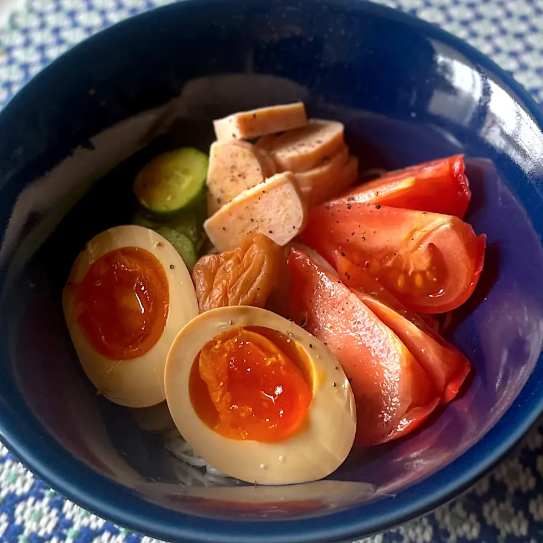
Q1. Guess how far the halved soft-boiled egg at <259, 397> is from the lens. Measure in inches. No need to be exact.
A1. 9 inches

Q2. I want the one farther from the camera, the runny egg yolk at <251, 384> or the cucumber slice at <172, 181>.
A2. the cucumber slice

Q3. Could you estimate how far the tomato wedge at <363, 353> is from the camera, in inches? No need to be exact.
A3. 10 inches

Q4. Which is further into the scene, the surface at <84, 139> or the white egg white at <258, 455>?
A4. the surface at <84, 139>

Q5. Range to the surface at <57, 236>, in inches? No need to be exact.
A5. 11 inches

